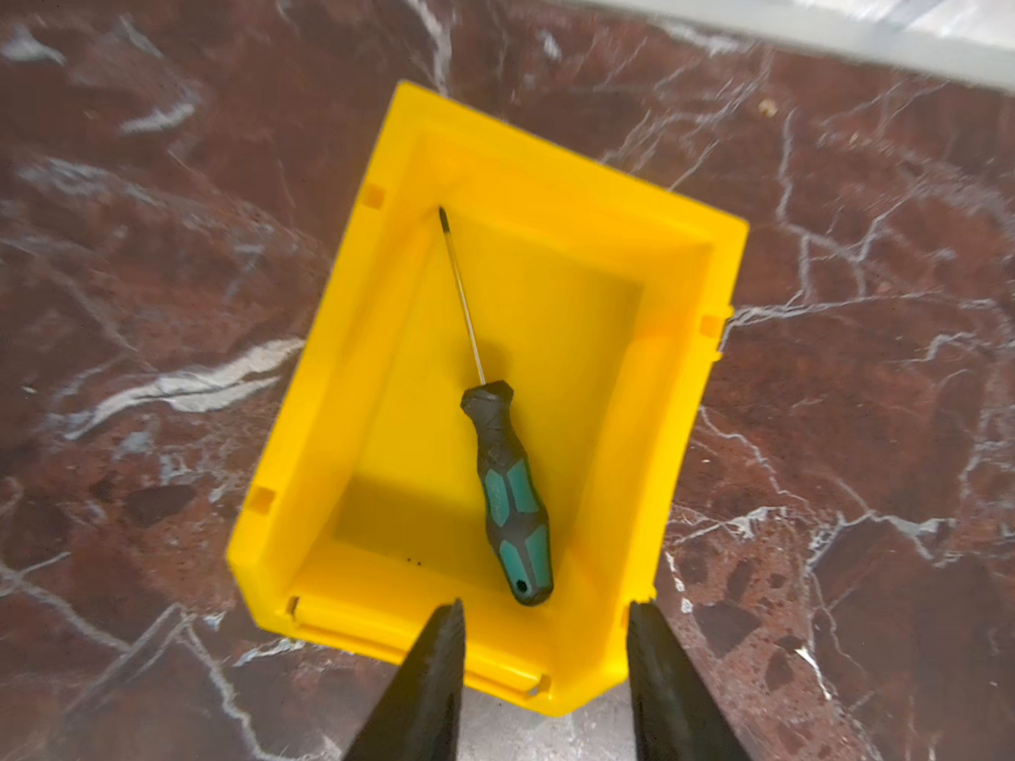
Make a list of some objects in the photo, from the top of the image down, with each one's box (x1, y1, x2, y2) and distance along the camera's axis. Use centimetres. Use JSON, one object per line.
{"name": "yellow plastic bin", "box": [228, 84, 747, 715], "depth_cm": 23.8}
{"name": "green black screwdriver", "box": [439, 207, 554, 606], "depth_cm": 20.1}

